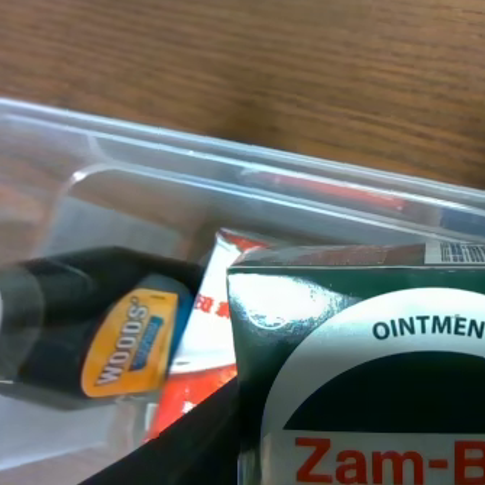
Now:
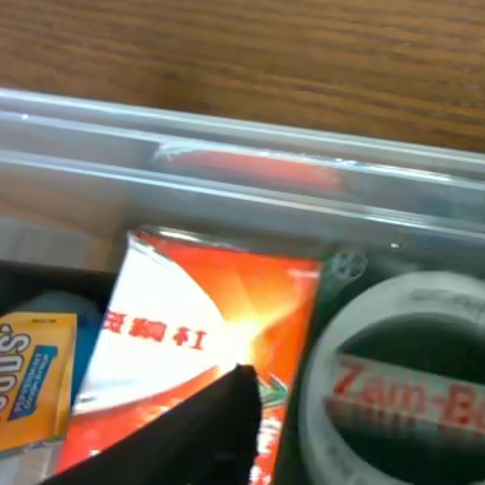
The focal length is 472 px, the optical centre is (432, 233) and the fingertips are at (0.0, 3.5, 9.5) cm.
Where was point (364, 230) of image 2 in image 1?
[404, 240]
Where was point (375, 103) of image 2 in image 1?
[416, 134]
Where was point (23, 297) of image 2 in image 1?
[141, 277]
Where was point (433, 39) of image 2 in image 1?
[468, 82]
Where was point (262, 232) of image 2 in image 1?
[315, 235]
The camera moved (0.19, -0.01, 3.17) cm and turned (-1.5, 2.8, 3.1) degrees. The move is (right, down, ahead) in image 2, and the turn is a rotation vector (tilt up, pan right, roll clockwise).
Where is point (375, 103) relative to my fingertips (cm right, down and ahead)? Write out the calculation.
In image 1: (416, 134)
Lens distortion: small
Without the rotation = (416, 134) rotated by (1.5, -2.8, -3.1) degrees = (387, 122)
Shift in y = 122 − 103 = 19 px
Pixels from centre = 122 − 233 = -111 px
Depth = (focal length × move down − pixels from centre × move ahead) / shift = (472 × (-0.01) − (-111) × 3.17) / 19 = (-4.72 − (-351.87)) / 19 = 347.15 / 19 = 18.3 cm
Right of the camera = (x − centre x) × depth / focal length = (375 − 432) × 18.3 / 472 = -2.2 cm
Down from the camera = (y − centre y) × depth / focal length = (103 − 233) × 18.3 / 472 = -5.0 cm
From the fingertips = (right, down, depth) − fingertips = (-2.2, -5.0, 18.3) − (0.0, 3.5, 9.5) = (-2.2, -8.5, 8.8) cm
Would the fingertips close on that exact spot? no
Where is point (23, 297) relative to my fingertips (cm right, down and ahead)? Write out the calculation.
In image 1: (141, 277)
Lens distortion: small
Without the rotation = (141, 277) rotated by (1.5, -2.8, -3.1) degrees = (112, 283)
Shift in x = 112 − 23 = 89 px
Pixels from centre = 112 − 432 = -320 px
Depth = (focal length × move right − pixels from centre × move ahead) / shift = (472 × 0.19 − (-320) × 3.17) / 89 = (89.68 − (-1014.4)) / 89 = 1104.08 / 89 = 12.4 cm
Right of the camera ≈ -10.9 cm
Down from the camera ≈ 1.7 cm
From the fingertips = (right, down, depth) − fingertips = (-10.9, 1.7, 12.4) − (0.0, 3.5, 9.5) = (-10.9, -1.8, 2.9) cm
Would the fingertips close on that exact spot? no
